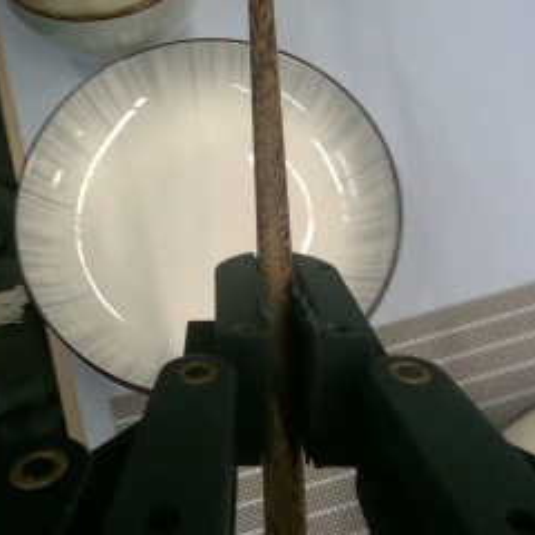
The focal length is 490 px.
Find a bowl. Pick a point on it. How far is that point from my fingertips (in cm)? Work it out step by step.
Where the fingertips would meet: pixel (266, 295), depth ~ 11.2 cm
Bowl: pixel (99, 30), depth ~ 23.4 cm
Ahead = object depth - fingertip depth = 23.4 - 11.2 = 12.2 cm
Right of the fingertips ~ -7.1 cm
Down from the fingertips ~ -12.2 cm
Total distance = sqrt(ahead**2 + right**2 + down**2) = sqrt(12.2**2 + (-7.1)**2 + (-12.2)**2) = 18.7 cm
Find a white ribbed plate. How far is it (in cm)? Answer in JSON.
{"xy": [137, 212], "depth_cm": 25.4}
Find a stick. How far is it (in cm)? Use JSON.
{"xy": [284, 464], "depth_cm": 8.4}
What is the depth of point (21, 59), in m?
0.303
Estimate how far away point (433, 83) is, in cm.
28.8
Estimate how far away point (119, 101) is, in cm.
25.5
